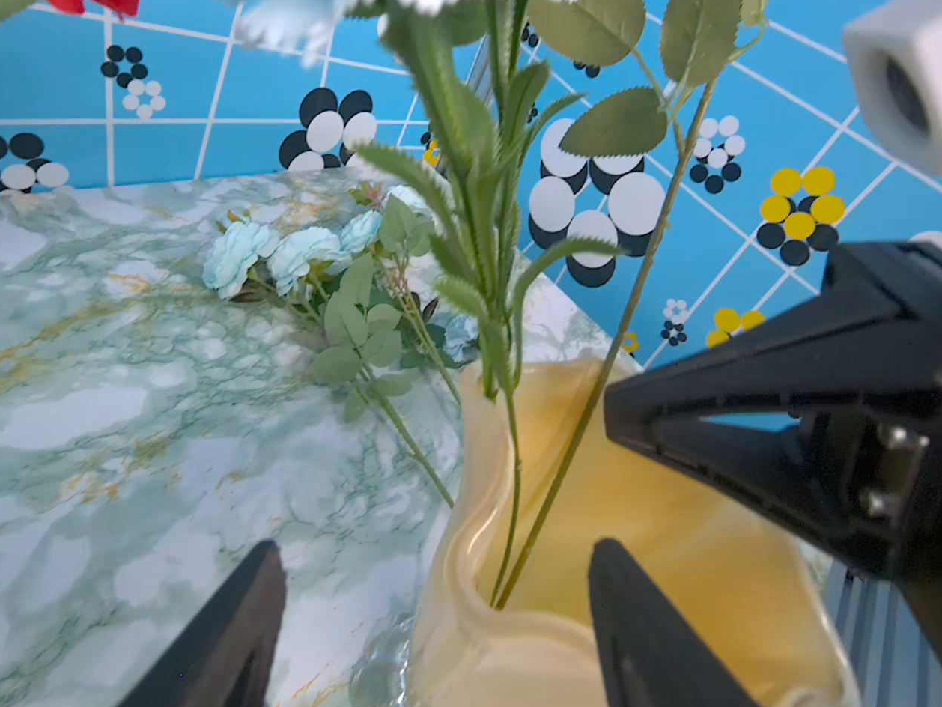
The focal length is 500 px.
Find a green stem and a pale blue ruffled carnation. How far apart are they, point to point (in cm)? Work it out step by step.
Green stem: pixel (576, 438), depth ≈ 23.5 cm
Pale blue ruffled carnation: pixel (246, 242), depth ≈ 46.4 cm
Gap across the image ≈ 25.8 cm
Depth gap = 46.4 - 23.5 = 22.9 cm
Straight-line distance = sqrt(gap across the image^2 + depth gap^2) = sqrt(25.8^2 + 22.9^2) = 34.5 cm
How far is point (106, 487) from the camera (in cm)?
32.5
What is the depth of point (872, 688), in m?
0.426
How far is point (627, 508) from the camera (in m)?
0.234
